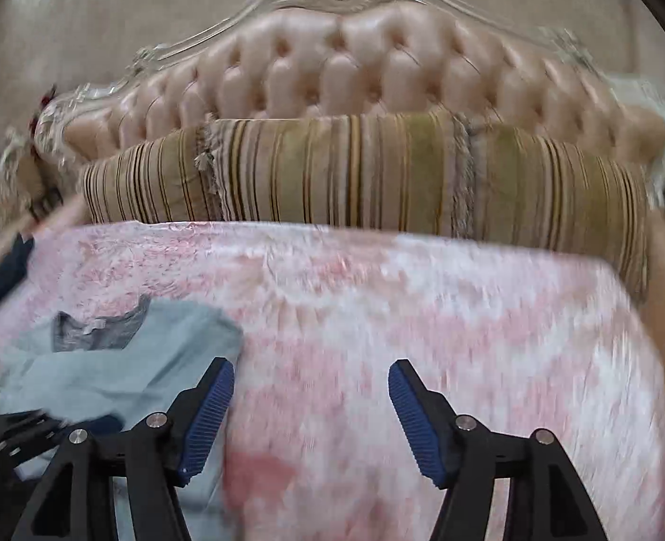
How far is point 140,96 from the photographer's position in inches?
26.33

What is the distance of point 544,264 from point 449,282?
12.8cm

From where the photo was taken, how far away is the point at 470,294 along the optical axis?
9.37 inches

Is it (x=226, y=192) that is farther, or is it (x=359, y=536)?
(x=226, y=192)

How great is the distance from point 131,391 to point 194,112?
74.0cm

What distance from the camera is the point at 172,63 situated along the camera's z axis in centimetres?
67.9

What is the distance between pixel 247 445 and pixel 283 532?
63 millimetres

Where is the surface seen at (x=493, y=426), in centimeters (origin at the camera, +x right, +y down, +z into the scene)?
(11.0, 10.1, 15.3)

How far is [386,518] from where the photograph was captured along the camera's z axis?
0.120m

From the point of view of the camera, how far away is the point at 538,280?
9.53 inches

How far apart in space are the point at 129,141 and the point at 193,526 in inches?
39.68

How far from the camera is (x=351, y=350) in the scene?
0.686 ft

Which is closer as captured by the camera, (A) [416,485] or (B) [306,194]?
(A) [416,485]

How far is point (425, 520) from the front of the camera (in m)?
0.116

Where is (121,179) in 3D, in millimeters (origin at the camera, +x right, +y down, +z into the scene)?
(-562, -256, 609)

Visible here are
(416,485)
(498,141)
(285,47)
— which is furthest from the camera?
(285,47)

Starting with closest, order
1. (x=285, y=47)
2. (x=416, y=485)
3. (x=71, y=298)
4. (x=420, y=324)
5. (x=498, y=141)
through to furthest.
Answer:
(x=416, y=485) → (x=420, y=324) → (x=71, y=298) → (x=498, y=141) → (x=285, y=47)

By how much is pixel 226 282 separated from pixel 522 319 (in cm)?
27.8

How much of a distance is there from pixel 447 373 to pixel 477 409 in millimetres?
35

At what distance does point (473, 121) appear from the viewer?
18.91 inches

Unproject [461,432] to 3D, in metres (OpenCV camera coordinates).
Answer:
(0.037, 0.044, 0.067)

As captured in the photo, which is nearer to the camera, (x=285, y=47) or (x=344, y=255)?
(x=344, y=255)

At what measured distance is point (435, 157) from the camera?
18.81 inches
